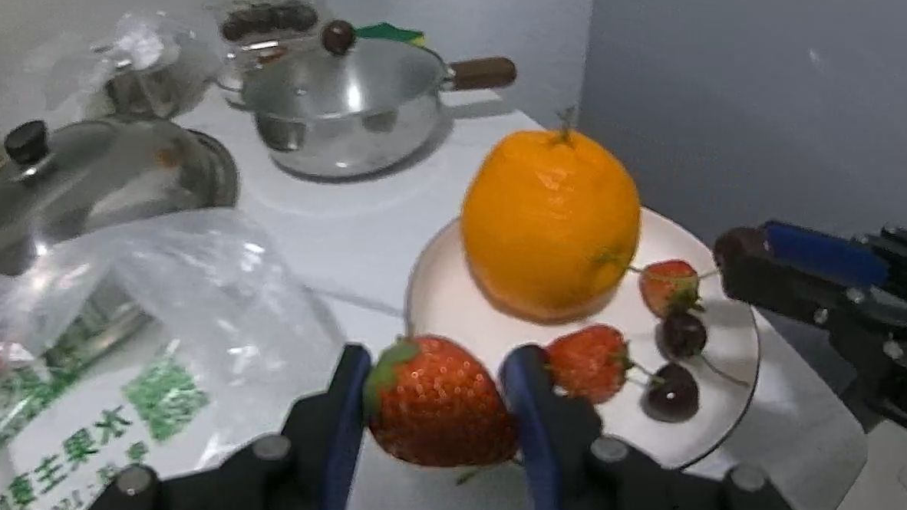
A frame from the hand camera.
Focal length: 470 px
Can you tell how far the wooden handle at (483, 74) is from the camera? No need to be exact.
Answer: Approx. 38 cm.
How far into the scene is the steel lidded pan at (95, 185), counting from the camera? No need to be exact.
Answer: Approx. 27 cm.
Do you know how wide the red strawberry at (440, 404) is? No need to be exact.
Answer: Approx. 3 cm.
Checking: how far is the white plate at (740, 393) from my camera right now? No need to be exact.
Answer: Approx. 18 cm.
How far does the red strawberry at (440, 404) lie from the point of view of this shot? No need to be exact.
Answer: Approx. 10 cm.
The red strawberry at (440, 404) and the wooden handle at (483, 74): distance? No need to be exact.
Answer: Approx. 34 cm.
